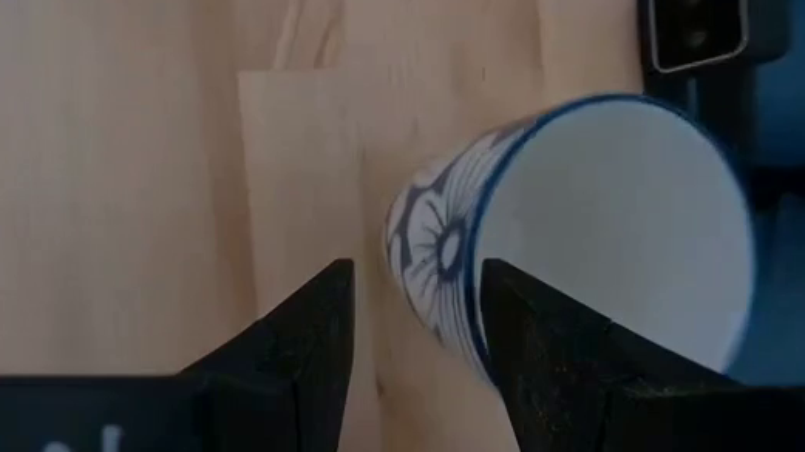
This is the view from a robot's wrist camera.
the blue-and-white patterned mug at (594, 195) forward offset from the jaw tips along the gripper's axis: 1.3 inches.
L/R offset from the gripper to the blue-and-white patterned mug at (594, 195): Right: 1.9 inches.
